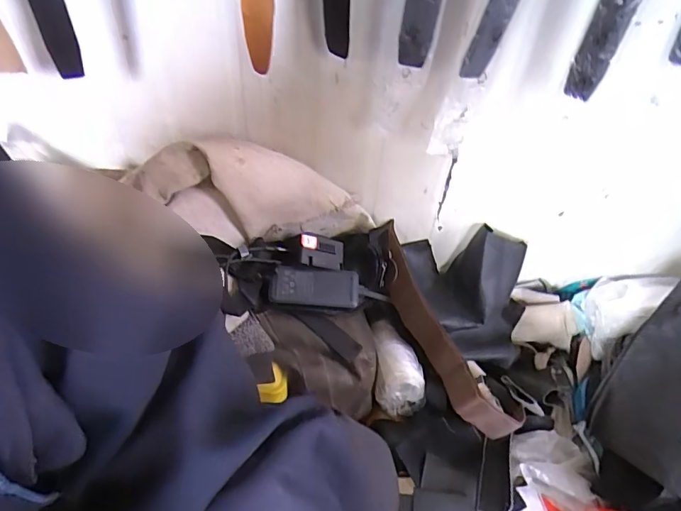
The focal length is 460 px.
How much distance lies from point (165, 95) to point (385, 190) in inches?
13.49

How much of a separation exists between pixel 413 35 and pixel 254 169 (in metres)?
0.273

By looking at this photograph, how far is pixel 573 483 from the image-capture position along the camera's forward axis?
0.619 metres

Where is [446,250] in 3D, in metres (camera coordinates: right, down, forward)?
(0.185, -0.008, 0.802)

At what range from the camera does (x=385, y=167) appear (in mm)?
669

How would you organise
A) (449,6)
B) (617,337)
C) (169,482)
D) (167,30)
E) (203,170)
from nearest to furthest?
1. (169,482)
2. (449,6)
3. (167,30)
4. (203,170)
5. (617,337)

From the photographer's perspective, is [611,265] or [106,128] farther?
[611,265]

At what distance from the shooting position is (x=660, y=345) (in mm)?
595

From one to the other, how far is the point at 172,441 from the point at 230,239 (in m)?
0.425

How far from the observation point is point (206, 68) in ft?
1.883

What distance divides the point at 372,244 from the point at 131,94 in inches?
15.89

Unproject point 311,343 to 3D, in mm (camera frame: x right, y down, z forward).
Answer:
(-42, 127, 661)

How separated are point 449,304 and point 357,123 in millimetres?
337

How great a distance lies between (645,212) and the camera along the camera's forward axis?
0.658 metres

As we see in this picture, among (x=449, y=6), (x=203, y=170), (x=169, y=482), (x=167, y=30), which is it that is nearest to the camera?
(x=169, y=482)

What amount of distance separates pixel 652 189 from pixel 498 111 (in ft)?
0.876

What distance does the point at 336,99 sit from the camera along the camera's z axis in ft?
2.148

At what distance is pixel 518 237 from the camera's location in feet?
2.432

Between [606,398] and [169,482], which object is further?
[606,398]

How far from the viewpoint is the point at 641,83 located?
1.534ft

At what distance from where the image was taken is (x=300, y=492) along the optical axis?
0.833 ft

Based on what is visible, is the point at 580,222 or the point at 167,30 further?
the point at 580,222

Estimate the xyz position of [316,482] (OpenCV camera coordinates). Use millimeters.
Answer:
(-14, 130, 263)
